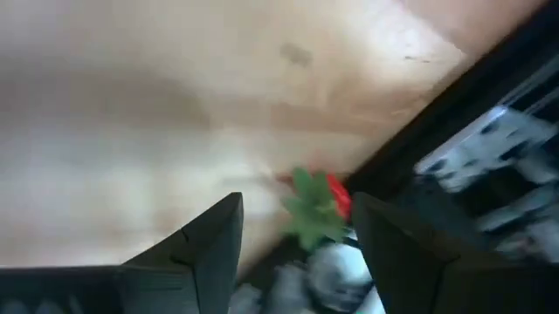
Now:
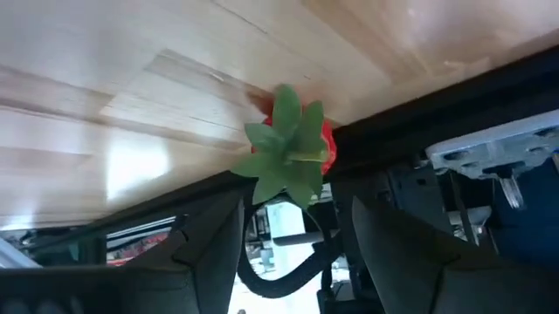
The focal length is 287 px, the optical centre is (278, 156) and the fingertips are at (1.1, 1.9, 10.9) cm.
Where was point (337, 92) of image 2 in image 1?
[333, 154]
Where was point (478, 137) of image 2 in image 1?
[450, 144]
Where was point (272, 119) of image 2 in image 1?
[296, 189]
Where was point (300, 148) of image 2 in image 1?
[320, 202]
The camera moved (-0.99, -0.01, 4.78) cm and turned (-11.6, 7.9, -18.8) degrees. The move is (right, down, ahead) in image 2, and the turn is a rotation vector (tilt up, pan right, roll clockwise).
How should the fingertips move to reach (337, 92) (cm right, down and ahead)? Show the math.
Same point in image 1: (333, 154)
Lens distortion: small
With the camera's turn undone = (333, 154) rotated by (11.6, -7.9, 18.8) degrees = (301, 108)
Parallax in x = 301 - 337 = -36 px
Pixels from centre = 301 - 278 = 23 px
Depth = (focal length × move right - pixels from centre × move ahead) / parallax = (287 × (-0.99) - 23 × 4.78) / (-36) = (-284.13 - 109.94) / (-36) = -394.07 / (-36) = 10.9 cm
Right of the camera = (x - centre x) × depth / focal length = (337 - 278) × 10.9 / 287 = 2.2 cm
Down from the camera = (y - centre y) × depth / focal length = (92 - 156) × 10.9 / 287 = -2.4 cm
Offset = (right, down, depth) - fingertips = (2.2, -2.4, 10.9) - (1.1, 1.9, 10.9) = (1.1, -4.3, 0.0) cm
Is that point where the fingertips would close? no
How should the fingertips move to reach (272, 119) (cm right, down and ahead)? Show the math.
Same point in image 1: (296, 189)
Lens distortion: small
With the camera's turn undone = (296, 189) rotated by (11.6, -7.9, 18.8) degrees = (255, 129)
Parallax in x = 255 - 272 = -17 px
Pixels from centre = 255 - 278 = -23 px
Depth = (focal length × move right - pixels from centre × move ahead) / parallax = (287 × (-0.99) - (-23) × 4.78) / (-17) = (-284.13 - (-109.94)) / (-17) = -174.19 / (-17) = 10.2 cm
Right of the camera = (x - centre x) × depth / focal length = (272 - 278) × 10.2 / 287 = -0.2 cm
Down from the camera = (y - centre y) × depth / focal length = (119 - 156) × 10.2 / 287 = -1.3 cm
Offset = (right, down, depth) - fingertips = (-0.2, -1.3, 10.2) - (1.1, 1.9, 10.9) = (-1.3, -3.2, -0.7) cm
Is that point where the fingertips would close? no
